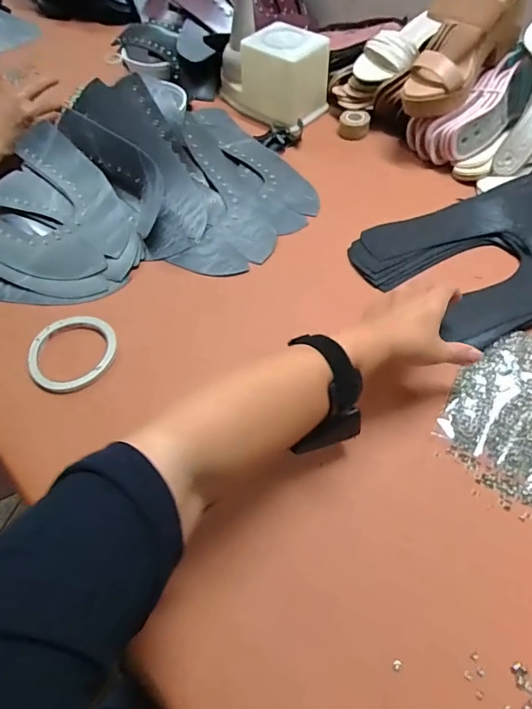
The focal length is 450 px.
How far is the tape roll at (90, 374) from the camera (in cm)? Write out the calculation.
Edge pixels: (27, 355), (115, 355)
True span ≈ 10.0 cm
Span in pixels = 115 − 27 = 88 px
Distance = focal length × true span / span in pixels = 450 × 10.0 / 88 = 51.1 cm
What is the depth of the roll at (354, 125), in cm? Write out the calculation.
Edge pixels: (337, 125), (369, 125)
True span ≈ 5.2 cm
Span in pixels = 369 − 337 = 32 px
Distance = focal length × true span / span in pixels = 450 × 5.2 / 32 = 73.1 cm
